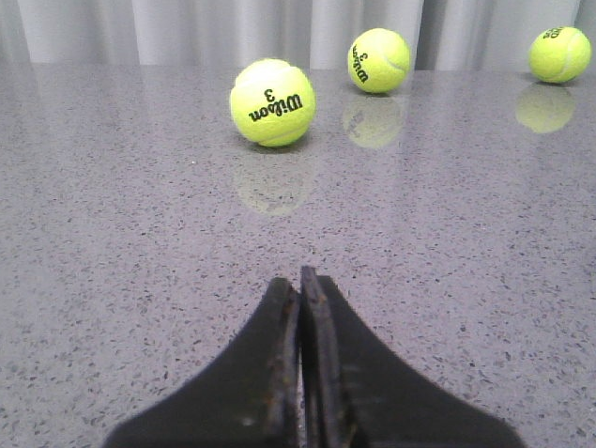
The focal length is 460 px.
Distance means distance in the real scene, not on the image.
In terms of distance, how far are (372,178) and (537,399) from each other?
187mm

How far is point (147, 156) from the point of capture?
35.8cm

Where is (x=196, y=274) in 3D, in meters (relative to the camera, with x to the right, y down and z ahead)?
(-0.051, 0.025, 0.232)

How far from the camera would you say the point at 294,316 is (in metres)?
0.108

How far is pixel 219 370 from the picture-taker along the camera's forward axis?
7.7 centimetres

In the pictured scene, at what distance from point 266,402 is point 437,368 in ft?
0.445

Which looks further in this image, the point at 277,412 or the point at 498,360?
the point at 498,360

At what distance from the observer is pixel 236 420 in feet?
0.205

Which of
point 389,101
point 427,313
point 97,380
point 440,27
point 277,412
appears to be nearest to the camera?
point 277,412

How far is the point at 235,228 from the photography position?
269 mm

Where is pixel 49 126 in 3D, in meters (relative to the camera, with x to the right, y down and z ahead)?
(-0.222, -0.087, 0.412)

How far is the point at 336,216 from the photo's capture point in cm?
28.4

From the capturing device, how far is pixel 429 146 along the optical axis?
0.384 m

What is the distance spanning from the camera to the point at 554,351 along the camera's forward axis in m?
0.194

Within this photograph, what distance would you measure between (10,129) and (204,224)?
250 mm

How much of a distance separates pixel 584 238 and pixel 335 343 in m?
0.241

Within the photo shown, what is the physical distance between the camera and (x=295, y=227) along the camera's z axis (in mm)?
271

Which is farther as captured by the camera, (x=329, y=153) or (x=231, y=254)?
(x=329, y=153)

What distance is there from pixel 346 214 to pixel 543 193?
14.1 centimetres

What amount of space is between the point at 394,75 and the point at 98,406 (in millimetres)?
427

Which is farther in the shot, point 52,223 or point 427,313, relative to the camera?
point 52,223

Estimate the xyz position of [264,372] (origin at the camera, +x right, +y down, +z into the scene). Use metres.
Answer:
(-0.005, 0.024, 0.076)

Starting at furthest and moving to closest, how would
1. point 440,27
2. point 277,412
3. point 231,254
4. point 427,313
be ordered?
point 440,27, point 231,254, point 427,313, point 277,412
